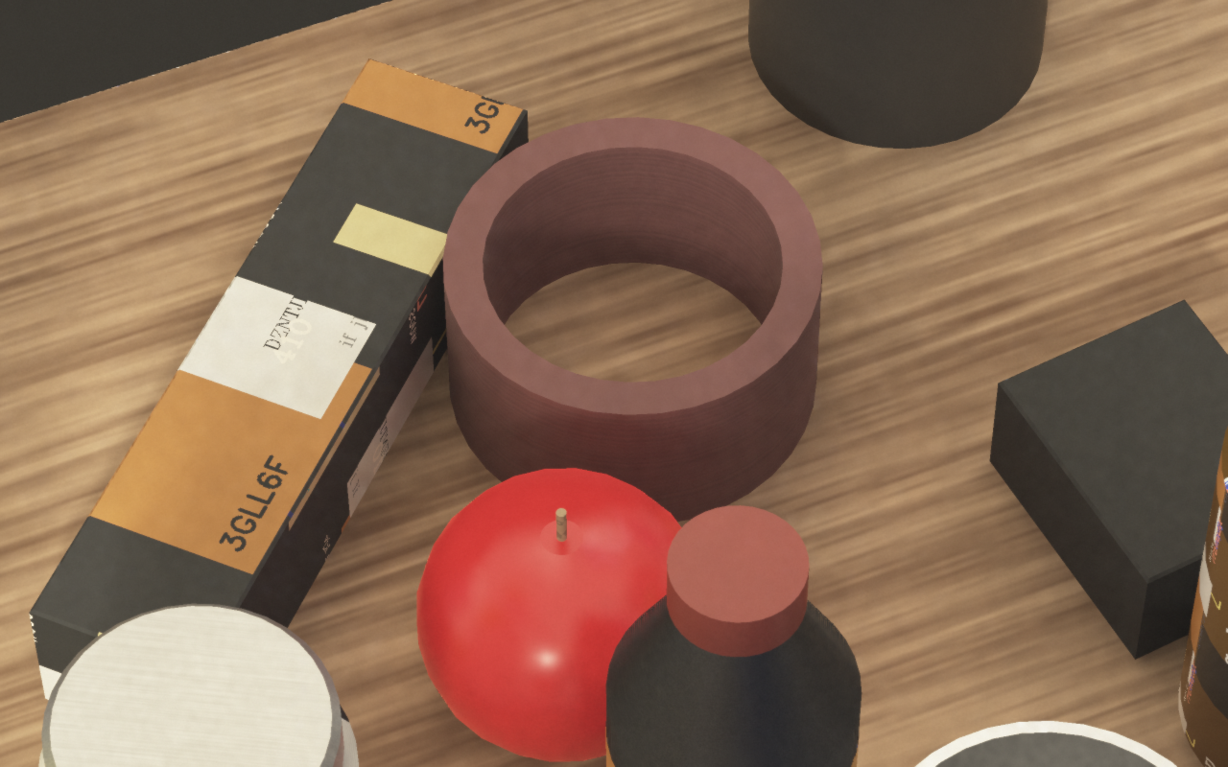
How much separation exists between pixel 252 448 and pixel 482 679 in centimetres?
9.3

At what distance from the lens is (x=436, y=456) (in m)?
1.160

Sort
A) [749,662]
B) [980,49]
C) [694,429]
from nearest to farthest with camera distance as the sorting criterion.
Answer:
1. [749,662]
2. [694,429]
3. [980,49]

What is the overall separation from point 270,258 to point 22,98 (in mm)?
435

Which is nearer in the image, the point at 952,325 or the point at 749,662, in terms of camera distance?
the point at 749,662

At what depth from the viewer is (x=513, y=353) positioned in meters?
1.119

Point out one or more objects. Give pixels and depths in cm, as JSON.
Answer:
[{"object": "box", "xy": [1122, 465], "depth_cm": 111.4}]

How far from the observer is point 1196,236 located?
1.203 metres

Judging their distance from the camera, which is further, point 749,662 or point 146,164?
point 146,164

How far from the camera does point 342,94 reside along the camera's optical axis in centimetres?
123.4

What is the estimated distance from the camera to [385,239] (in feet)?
3.780

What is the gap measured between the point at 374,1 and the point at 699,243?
0.439 meters

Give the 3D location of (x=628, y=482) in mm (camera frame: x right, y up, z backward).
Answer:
(4, -25, -1131)

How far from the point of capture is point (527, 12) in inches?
49.27

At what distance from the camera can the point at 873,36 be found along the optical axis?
1186 mm

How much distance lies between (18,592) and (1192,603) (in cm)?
29.4

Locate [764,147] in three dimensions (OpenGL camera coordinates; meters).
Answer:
(0.041, 0.064, -1.222)

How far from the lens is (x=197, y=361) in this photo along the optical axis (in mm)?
1128
